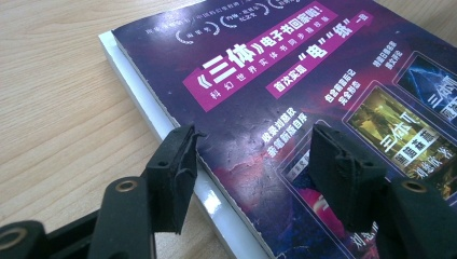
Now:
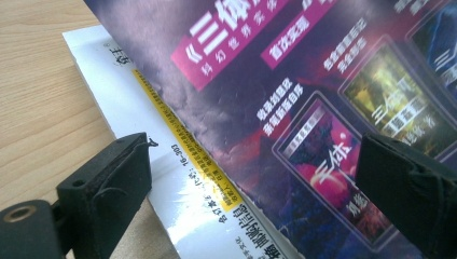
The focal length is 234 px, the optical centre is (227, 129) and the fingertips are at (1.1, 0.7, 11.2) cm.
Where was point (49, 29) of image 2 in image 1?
[80, 27]
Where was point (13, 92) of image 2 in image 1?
[57, 87]
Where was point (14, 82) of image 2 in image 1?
[56, 78]
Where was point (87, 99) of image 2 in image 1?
[121, 92]
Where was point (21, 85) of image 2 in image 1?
[62, 81]
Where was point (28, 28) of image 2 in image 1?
[62, 27]
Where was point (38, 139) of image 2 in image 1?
[82, 129]
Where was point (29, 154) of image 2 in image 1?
[77, 143]
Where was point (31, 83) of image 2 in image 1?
[71, 78]
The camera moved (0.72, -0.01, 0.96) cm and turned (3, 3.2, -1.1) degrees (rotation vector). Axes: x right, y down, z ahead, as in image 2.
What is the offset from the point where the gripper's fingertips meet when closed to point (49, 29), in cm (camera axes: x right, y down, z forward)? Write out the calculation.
Same point in image 1: (80, 27)
Lens distortion: small
Without the rotation = (80, 27) rotated by (-3, -3.2, 1.1) degrees = (67, 35)
Disparity in x = 67 − 49 = 18 px
Pixels from centre = 67 − 227 = -160 px
Depth = (focal length × move right − pixels from centre × move ahead) / disparity = (234 × 0.72 − (-160) × 0.96) / 18 = (168.48 − (-153.6)) / 18 = 322.08 / 18 = 17.9 cm
Right of the camera ≈ -13.8 cm
Down from the camera ≈ -7.7 cm
From the fingertips = (right, down, depth) − fingertips = (-13.8, -7.7, 17.9) − (1.1, 0.7, 11.2) = (-14.9, -8.4, 6.7) cm
Between the fingers? no
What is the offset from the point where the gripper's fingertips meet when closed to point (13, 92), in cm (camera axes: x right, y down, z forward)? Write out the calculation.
Same point in image 1: (57, 87)
Lens distortion: small
Without the rotation = (57, 87) rotated by (-3, -3.2, 1.1) degrees = (39, 95)
Disparity in x = 39 − 13 = 26 px
Pixels from centre = 39 − 227 = -188 px
Depth = (focal length × move right − pixels from centre × move ahead) / disparity = (234 × 0.72 − (-188) × 0.96) / 26 = (168.48 − (-180.48)) / 26 = 348.96 / 26 = 13.4 cm
Right of the camera = (x − centre x) × depth / focal length = (13 − 227) × 13.4 / 234 = -12.3 cm
Down from the camera = (y − centre y) × depth / focal length = (92 − 129) × 13.4 / 234 = -2.1 cm
From the fingertips = (right, down, depth) − fingertips = (-12.3, -2.1, 13.4) − (1.1, 0.7, 11.2) = (-13.4, -2.8, 2.2) cm
Between the fingers? no
